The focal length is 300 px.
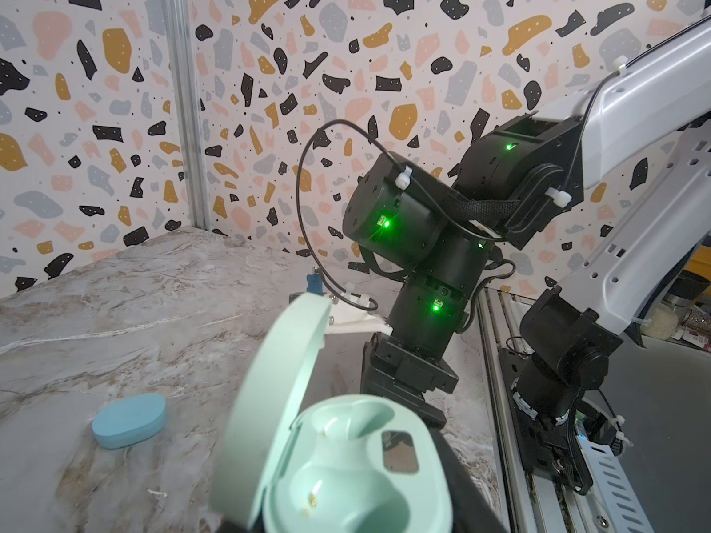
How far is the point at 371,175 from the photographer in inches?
8.98

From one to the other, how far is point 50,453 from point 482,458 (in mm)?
431

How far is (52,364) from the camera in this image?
35.3 centimetres

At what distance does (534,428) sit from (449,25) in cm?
60.0

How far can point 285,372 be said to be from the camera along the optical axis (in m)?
0.07

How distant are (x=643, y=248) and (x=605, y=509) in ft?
0.83

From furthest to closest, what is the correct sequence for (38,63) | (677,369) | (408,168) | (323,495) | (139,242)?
(139,242), (677,369), (38,63), (408,168), (323,495)

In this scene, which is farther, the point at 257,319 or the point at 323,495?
the point at 257,319

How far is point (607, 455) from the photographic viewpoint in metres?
0.35

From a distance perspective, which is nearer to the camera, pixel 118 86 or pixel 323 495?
pixel 323 495

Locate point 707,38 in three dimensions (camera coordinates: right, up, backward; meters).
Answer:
(0.247, 0.150, -0.213)

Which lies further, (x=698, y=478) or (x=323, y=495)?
(x=698, y=478)

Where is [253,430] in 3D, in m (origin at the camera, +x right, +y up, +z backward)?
(-0.021, -0.032, -0.061)

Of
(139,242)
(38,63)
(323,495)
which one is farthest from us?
(139,242)

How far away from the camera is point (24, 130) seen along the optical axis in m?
0.45

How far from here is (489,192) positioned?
0.762ft

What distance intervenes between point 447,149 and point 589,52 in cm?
24.6

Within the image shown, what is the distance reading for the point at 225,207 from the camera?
2.580 feet

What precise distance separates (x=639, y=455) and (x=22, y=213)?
3.015 ft

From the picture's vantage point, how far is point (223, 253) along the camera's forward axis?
652 mm

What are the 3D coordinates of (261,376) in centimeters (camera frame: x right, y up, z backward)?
(-2.1, -2.3, -6.5)

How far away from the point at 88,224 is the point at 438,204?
64.7cm

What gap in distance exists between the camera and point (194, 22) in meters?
0.63
